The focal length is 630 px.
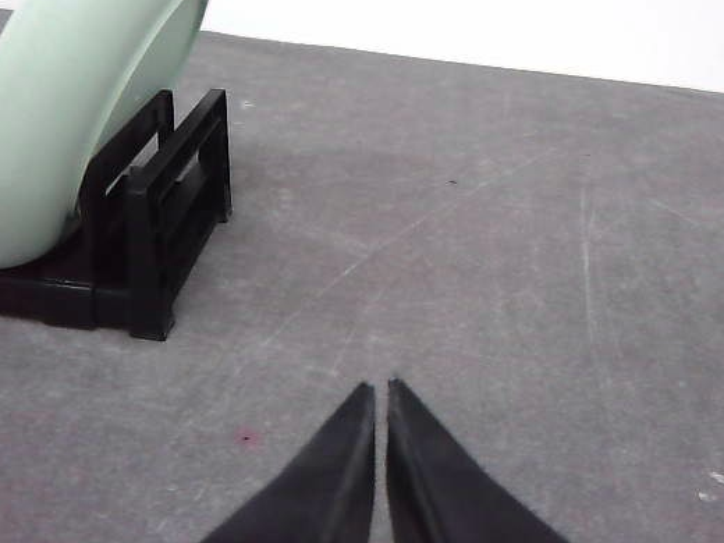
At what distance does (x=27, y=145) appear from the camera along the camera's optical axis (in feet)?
0.697

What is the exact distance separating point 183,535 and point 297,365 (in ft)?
0.293

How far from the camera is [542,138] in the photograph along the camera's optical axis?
0.535m

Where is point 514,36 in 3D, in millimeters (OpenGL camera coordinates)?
(163, 251, -665)

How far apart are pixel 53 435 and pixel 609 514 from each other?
0.701ft

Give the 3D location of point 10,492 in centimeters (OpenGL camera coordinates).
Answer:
(-12.3, -7.7, -22.7)

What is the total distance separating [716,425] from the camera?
0.923 ft

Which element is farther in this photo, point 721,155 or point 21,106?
point 721,155

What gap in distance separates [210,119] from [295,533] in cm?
29.0

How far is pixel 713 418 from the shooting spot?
28.4 centimetres

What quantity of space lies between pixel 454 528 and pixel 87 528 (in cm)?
18.6

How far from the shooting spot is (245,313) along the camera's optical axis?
315 millimetres

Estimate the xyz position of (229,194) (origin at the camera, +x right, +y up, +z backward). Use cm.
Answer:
(-8.0, 4.7, -38.3)

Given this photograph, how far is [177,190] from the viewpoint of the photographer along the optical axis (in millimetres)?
315

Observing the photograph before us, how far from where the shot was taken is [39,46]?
0.654 ft

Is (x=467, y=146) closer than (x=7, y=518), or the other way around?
(x=7, y=518)

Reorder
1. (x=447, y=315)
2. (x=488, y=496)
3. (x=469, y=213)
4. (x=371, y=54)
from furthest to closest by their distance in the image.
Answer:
(x=371, y=54)
(x=469, y=213)
(x=447, y=315)
(x=488, y=496)

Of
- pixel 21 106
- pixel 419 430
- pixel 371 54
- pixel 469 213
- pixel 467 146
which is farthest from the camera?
pixel 371 54

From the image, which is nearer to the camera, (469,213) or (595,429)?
(595,429)

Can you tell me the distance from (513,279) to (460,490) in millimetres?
287

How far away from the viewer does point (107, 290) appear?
0.288 metres

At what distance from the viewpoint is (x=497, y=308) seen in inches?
13.23

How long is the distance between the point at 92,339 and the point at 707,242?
0.376 m
